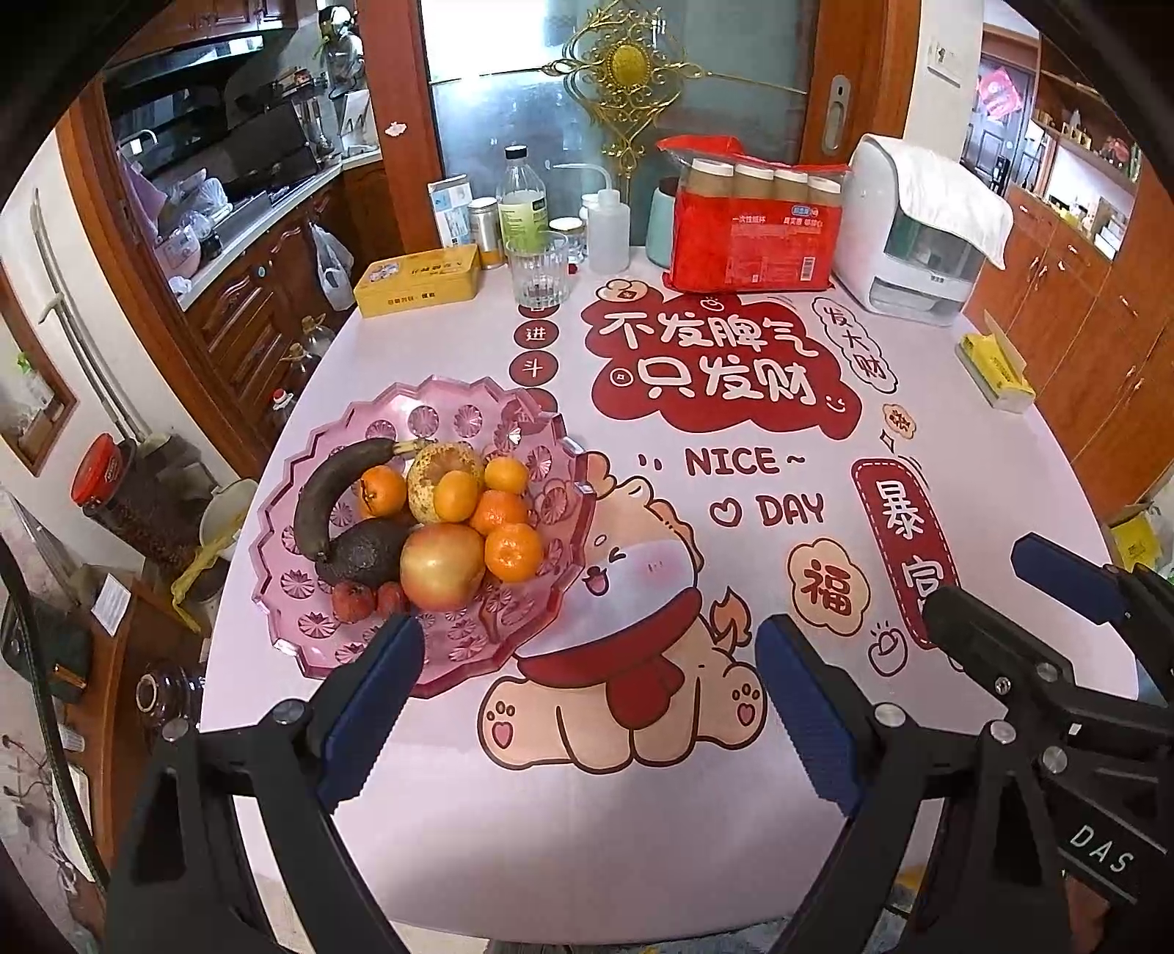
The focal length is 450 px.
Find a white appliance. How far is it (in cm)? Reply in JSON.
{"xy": [902, 266], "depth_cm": 48.7}
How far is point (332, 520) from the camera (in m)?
0.353
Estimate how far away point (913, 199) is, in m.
0.386
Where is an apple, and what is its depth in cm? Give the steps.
Location: (442, 561)
Endpoints: (442, 523), (442, 611)
Span in pixels = 611 − 523 = 88 px
Real span ≈ 6.1 cm
Depth = focal length × real span / span in pixels = 450 × 6.1 / 88 = 31.2 cm
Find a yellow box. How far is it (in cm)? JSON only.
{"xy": [442, 276], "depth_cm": 55.6}
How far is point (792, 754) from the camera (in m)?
0.265
